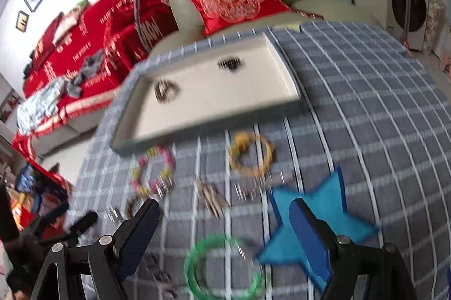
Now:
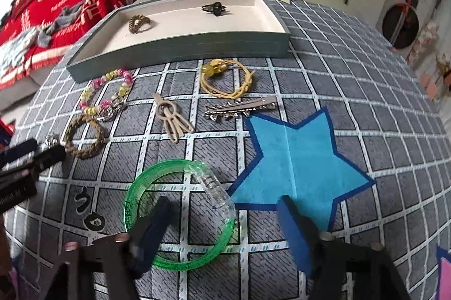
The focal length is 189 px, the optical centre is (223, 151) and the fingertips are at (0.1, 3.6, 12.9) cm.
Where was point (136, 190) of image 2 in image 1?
[192, 259]
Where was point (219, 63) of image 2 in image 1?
[243, 141]
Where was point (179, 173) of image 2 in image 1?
[221, 245]
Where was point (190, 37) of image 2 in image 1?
[213, 119]
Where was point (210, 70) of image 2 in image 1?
[235, 150]
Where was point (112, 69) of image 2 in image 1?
[151, 146]
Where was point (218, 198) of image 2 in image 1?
[250, 262]
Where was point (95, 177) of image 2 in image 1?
[159, 247]
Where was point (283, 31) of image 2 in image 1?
[296, 93]
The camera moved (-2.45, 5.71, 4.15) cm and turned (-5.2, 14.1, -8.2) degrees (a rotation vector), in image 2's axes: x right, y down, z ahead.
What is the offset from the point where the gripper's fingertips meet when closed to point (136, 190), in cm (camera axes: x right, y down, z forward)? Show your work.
Same point in image 1: (192, 259)
Lens distortion: too large to triangulate
Depth by eye ≈ 12.1 cm
Right of the camera ≈ -6.1 cm
Down from the camera ≈ 2.7 cm
From the fingertips = (right, down, depth) - fingertips = (-6.1, 2.7, 12.1) - (0.1, 3.6, 12.9) = (-6.2, -0.9, -0.8) cm
Between the fingers? no
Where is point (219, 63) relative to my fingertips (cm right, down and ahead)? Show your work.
Same point in image 1: (243, 141)
Lens distortion: too large to triangulate
Depth by eye ≈ 17.9 cm
Right of the camera ≈ -0.4 cm
Down from the camera ≈ -9.1 cm
From the fingertips = (right, down, depth) - fingertips = (-0.4, -9.1, 17.9) - (0.1, 3.6, 12.9) = (-0.5, -12.7, 5.0) cm
Between the fingers? no
